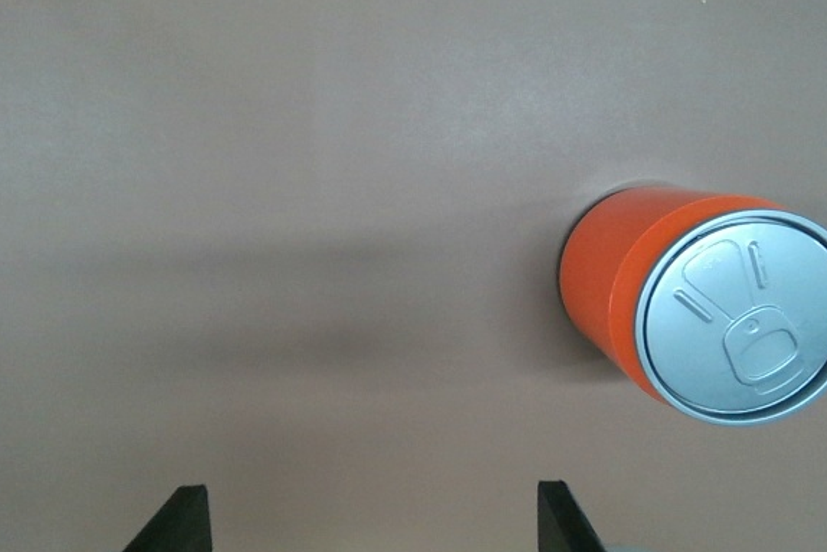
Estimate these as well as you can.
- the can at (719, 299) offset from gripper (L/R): right: 24.1 centimetres
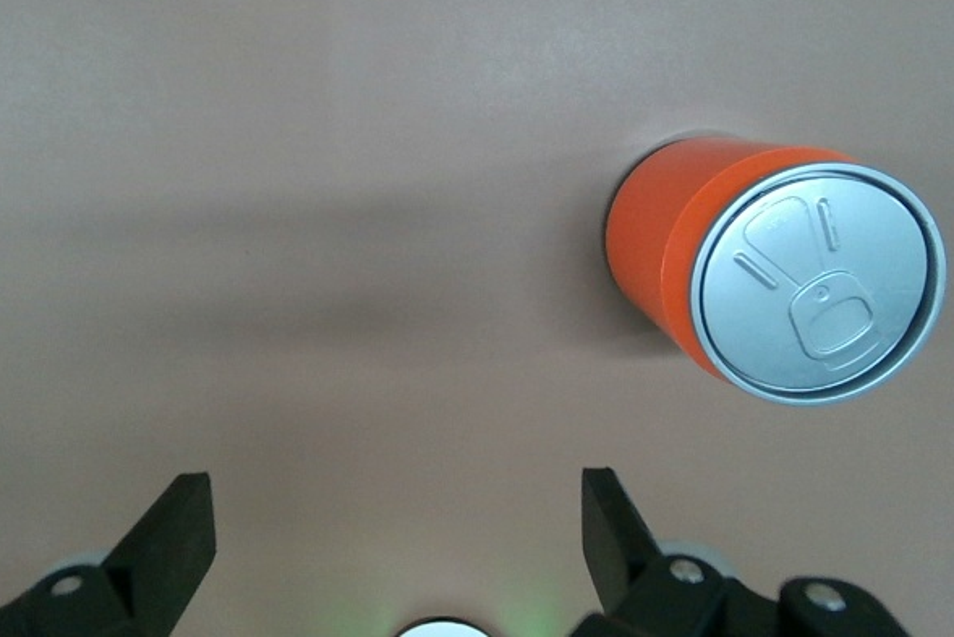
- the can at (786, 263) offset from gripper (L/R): right: 24.1 centimetres
